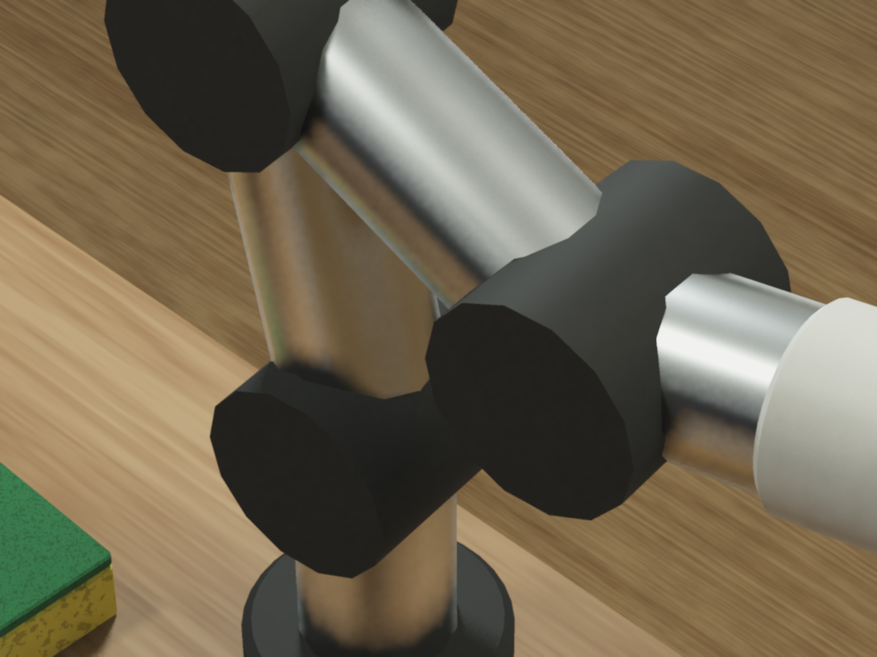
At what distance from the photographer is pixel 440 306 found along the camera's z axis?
112.1cm

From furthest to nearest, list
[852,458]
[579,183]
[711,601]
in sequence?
[711,601]
[579,183]
[852,458]

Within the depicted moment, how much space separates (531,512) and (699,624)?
7.09 inches

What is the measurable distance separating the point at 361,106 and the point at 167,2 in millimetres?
72

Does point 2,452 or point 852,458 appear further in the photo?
point 2,452

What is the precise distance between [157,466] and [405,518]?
0.792ft

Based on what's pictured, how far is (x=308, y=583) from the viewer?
3.834 ft

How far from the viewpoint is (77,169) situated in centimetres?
290.6

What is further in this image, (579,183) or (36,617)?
(36,617)

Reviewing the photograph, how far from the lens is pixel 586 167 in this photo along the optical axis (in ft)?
9.531

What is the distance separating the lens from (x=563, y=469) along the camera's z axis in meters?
0.967

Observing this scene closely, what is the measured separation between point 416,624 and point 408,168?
0.248m

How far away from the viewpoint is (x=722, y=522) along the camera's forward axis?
8.423 feet

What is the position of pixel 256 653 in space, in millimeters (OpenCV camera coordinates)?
(-69, 125, 1194)

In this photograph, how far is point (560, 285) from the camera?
0.947 m

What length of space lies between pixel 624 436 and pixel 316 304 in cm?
16.9

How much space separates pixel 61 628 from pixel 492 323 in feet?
1.141

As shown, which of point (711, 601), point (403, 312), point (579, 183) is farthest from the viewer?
point (711, 601)

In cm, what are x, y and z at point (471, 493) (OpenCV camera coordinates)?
(2.8, 13.7, 259.3)

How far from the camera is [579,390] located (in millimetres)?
940

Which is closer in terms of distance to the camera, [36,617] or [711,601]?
[36,617]

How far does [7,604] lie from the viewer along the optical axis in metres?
1.211

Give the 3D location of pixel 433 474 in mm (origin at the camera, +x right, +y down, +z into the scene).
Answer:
(-2, 52, 1105)
